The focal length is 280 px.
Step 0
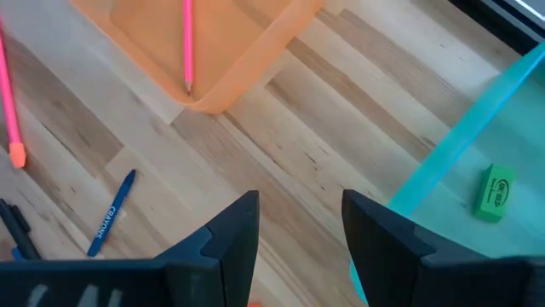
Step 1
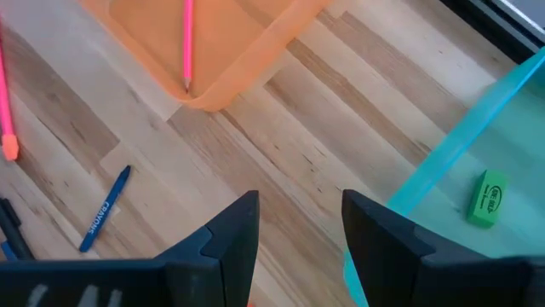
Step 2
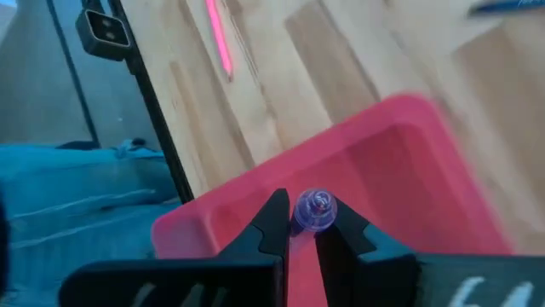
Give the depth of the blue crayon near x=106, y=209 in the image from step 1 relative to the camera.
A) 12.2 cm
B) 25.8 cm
B)
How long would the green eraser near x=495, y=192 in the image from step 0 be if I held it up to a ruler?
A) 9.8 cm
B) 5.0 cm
B)
